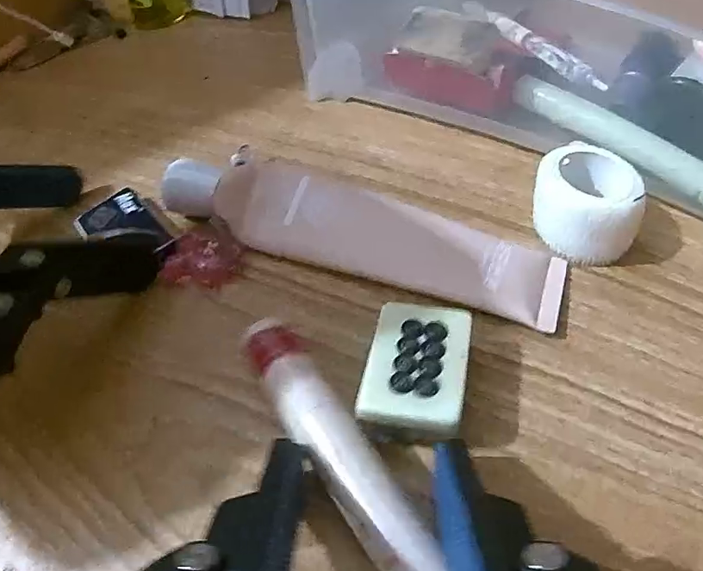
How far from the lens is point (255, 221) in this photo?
0.179 m

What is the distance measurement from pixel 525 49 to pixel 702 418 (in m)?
0.141

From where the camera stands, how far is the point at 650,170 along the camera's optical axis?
181 millimetres

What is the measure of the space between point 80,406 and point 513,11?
0.197m

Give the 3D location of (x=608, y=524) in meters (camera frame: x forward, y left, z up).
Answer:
(0.110, -0.063, -0.058)

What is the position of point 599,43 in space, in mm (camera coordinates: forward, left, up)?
(157, -85, 86)

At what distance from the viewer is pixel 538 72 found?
18.2 centimetres

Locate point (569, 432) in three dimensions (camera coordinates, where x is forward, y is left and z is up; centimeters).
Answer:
(12.9, -5.8, -3.8)

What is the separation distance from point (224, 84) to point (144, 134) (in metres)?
0.056

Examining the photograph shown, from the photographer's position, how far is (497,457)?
126 mm

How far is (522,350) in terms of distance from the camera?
147mm

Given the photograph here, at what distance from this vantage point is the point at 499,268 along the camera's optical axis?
6.30 inches

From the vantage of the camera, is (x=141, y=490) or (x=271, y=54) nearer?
(x=141, y=490)

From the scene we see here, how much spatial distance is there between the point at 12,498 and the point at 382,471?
0.365ft

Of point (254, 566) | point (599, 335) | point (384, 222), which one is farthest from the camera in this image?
point (384, 222)

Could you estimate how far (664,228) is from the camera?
0.177 m

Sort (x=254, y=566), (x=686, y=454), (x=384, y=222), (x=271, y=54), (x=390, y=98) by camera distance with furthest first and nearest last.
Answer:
1. (x=271, y=54)
2. (x=390, y=98)
3. (x=384, y=222)
4. (x=686, y=454)
5. (x=254, y=566)

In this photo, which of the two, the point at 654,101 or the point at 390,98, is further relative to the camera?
the point at 390,98

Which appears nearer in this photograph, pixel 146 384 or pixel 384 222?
pixel 146 384

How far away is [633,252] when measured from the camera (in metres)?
0.170

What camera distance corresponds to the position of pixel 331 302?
16.5cm

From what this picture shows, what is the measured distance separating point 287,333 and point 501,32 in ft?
0.441

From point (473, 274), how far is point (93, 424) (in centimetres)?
12.4
